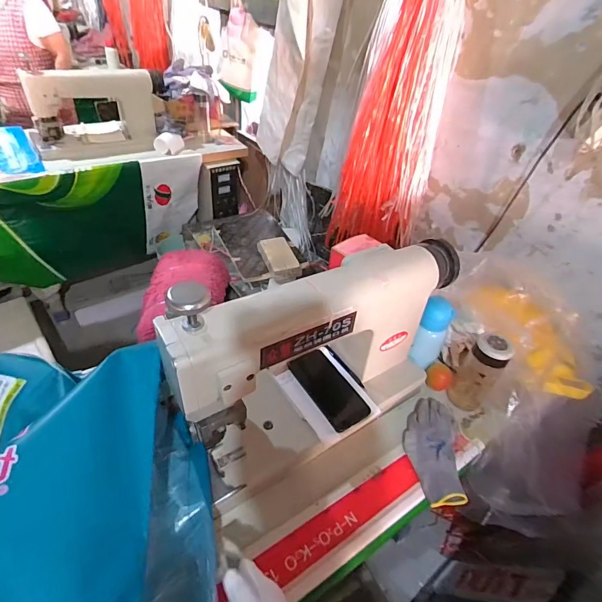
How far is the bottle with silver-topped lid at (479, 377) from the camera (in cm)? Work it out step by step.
Edge pixels: (502, 337), (456, 407)
Actual size ≈ 16.3 cm
Apparent size = √((502 - 456)² + (407 - 337)²) = 84 px
Focal length ≈ 380 px
Depth = focal length × actual size / apparent size = 380 × 16.3 / 84 = 73.7 cm
